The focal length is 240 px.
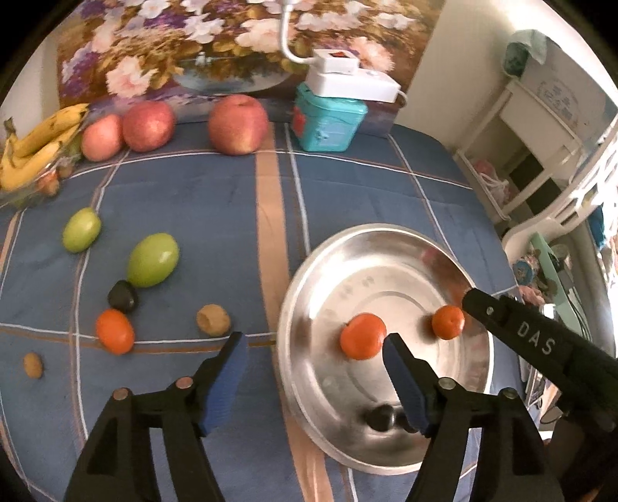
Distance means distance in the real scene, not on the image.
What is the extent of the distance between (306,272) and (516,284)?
406mm

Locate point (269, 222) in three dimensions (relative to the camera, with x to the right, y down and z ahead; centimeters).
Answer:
(-4.1, -4.7, 22.7)

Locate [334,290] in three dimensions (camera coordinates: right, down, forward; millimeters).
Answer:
(20, 18, 218)

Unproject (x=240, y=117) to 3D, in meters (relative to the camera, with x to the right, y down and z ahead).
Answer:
(-0.080, -0.172, 0.218)

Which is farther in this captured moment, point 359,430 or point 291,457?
point 359,430

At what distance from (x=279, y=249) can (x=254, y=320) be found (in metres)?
0.069

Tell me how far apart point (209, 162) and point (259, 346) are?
21.5 cm

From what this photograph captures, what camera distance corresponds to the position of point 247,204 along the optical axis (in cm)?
22.9

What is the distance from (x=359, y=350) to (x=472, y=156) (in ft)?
1.952

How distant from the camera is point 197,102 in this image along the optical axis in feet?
0.833

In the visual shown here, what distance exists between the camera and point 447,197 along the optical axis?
349 millimetres

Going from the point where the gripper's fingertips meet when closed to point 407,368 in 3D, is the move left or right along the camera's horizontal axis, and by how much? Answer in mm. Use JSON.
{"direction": "right", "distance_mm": 36}

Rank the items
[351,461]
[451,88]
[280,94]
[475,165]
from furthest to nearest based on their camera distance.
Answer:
[475,165], [451,88], [280,94], [351,461]

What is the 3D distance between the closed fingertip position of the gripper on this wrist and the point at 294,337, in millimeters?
47

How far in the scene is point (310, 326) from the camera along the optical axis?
196mm

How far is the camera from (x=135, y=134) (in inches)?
7.88

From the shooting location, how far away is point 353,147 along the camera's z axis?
33.0cm

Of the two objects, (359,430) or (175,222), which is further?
(175,222)

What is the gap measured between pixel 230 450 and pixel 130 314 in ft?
0.462

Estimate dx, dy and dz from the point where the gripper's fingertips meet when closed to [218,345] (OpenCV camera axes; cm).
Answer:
(-7.5, 2.5, 4.4)

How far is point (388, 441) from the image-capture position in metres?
0.167

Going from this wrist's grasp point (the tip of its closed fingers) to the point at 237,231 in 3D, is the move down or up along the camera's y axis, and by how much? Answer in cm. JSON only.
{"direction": "up", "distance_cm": 7.2}

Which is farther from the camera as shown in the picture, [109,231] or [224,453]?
[109,231]

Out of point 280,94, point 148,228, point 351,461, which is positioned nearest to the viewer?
point 351,461

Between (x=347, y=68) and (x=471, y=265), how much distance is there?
0.312 metres

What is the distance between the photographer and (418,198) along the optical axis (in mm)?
319

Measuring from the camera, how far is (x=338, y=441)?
0.474ft
